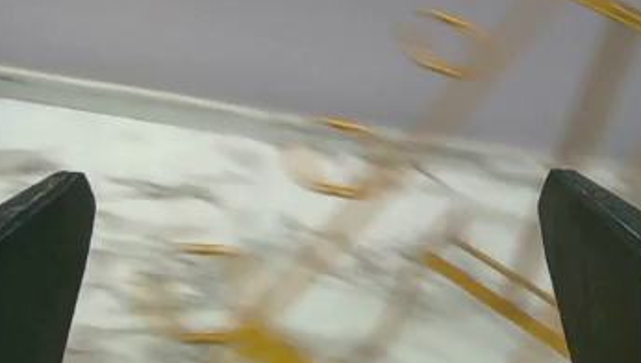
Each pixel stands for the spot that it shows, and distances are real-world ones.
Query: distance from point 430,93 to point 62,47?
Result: ~35.5 cm
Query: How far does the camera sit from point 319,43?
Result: ~69.7 cm
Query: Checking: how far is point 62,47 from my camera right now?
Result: ~77.0 cm
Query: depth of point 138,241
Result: ~69.4 cm
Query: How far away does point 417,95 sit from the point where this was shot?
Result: ~72.5 cm
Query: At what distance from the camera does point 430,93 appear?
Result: ~72.1 cm
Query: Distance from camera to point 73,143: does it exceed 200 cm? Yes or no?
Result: no
